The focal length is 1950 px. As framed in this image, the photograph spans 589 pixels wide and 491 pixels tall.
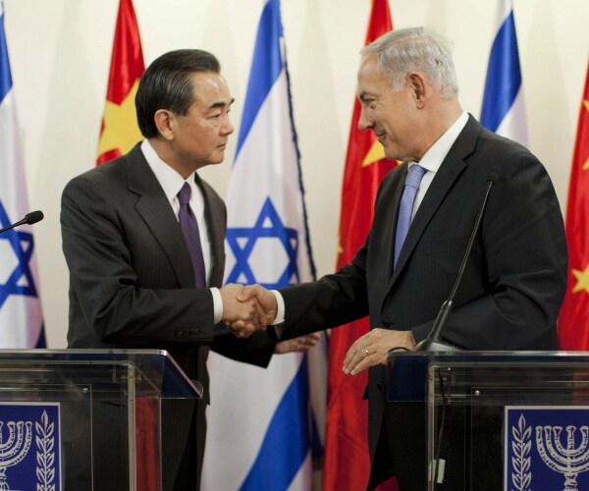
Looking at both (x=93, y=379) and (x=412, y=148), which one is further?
(x=412, y=148)

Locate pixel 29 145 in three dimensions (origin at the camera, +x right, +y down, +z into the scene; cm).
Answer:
(-120, -45, 882)

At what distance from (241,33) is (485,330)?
12.5ft

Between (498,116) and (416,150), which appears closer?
(416,150)

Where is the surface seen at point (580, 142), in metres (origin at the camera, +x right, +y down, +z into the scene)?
(1.17, -0.42, 7.97)

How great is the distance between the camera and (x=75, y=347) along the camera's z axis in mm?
6280

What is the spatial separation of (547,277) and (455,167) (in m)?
0.52

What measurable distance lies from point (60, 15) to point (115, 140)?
3.31 ft

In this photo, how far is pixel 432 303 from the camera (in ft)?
18.7

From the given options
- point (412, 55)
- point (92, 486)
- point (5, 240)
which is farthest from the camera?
point (5, 240)

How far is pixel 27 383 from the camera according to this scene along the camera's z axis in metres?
4.08

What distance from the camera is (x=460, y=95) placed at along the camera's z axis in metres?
8.76

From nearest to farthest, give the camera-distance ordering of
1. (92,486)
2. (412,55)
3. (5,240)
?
1. (92,486)
2. (412,55)
3. (5,240)

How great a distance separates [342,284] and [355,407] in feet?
3.76

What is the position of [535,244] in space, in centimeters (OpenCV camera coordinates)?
(68, 0, 552)

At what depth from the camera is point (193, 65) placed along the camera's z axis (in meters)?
6.67

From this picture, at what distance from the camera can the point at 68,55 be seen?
8.88m

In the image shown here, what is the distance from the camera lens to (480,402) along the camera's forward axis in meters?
4.08

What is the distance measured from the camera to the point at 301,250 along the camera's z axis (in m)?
8.13

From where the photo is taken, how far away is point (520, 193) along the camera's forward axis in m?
5.60

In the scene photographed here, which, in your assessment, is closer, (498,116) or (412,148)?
(412,148)

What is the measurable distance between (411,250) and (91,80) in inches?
135

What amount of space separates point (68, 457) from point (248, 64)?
4.98 m
